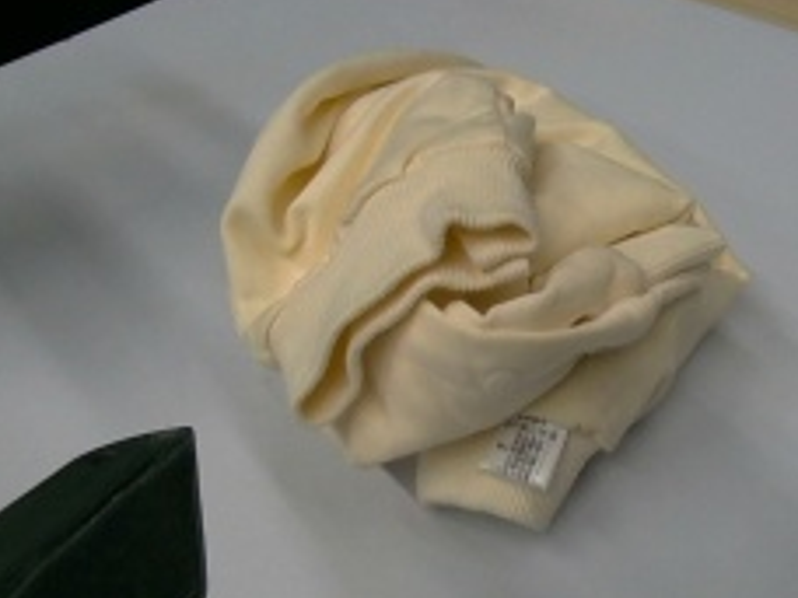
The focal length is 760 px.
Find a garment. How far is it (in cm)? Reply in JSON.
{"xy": [484, 274], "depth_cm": 18.5}
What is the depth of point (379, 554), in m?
0.222
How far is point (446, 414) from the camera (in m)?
0.192
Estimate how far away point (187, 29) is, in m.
0.474
